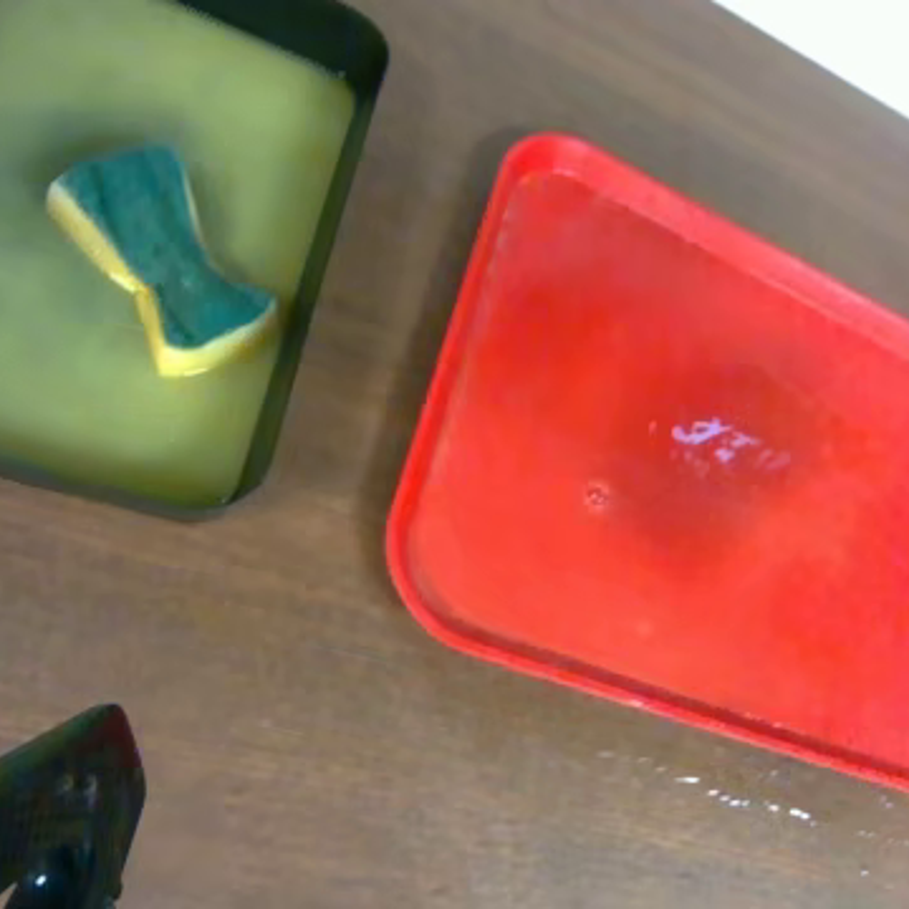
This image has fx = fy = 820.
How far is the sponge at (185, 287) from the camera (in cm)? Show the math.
Real size ≈ 9.5 cm
Endpoints: (97, 160), (233, 357)
Size in pixels = √((233 - 97)² + (357 - 160)²) = 239 px
Distance = focal length · real size / size in pixels = 820 · 9.5 / 239 = 32.6 cm
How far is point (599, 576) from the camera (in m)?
0.394
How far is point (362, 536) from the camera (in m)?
0.352
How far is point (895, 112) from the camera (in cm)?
68.0
